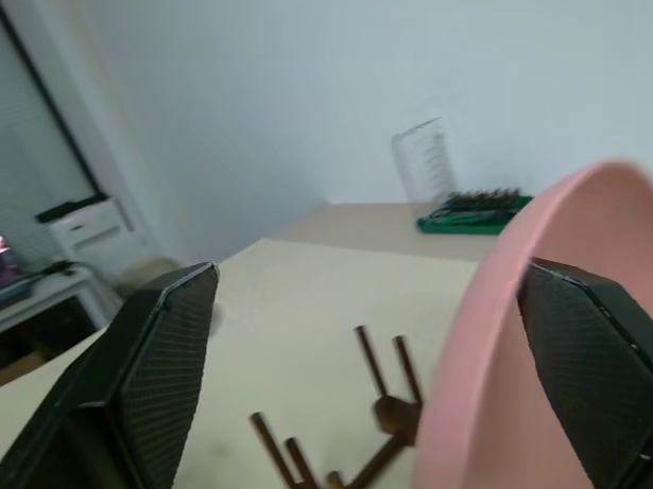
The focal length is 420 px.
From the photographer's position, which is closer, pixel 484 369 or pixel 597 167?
pixel 484 369

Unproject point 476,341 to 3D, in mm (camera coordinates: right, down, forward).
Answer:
(31, 20, 87)

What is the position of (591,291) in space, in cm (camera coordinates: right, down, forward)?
(4.6, 0.8, 7.3)

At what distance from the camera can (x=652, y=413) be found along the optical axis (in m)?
0.061

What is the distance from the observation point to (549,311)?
8.3 cm

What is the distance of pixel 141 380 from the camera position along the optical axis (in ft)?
0.203

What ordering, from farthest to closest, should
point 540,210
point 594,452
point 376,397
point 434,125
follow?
point 434,125 → point 376,397 → point 540,210 → point 594,452

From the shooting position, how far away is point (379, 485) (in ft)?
0.931

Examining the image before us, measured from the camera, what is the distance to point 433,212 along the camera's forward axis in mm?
701

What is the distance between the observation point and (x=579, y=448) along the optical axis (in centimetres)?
7.4

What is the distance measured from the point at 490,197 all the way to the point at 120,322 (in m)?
0.682

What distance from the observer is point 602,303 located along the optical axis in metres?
0.070

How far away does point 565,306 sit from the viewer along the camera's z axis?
0.258ft

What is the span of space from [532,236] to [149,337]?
83 millimetres

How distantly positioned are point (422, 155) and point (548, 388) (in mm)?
664

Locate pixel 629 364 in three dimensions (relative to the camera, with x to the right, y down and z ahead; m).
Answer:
(0.046, 0.018, 0.062)

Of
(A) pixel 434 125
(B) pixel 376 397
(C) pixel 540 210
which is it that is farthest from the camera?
(A) pixel 434 125

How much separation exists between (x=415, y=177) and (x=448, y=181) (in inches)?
3.02

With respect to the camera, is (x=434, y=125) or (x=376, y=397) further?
(x=434, y=125)

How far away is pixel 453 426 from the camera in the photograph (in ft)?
0.265

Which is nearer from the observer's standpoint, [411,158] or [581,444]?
[581,444]

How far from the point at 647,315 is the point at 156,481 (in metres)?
0.084
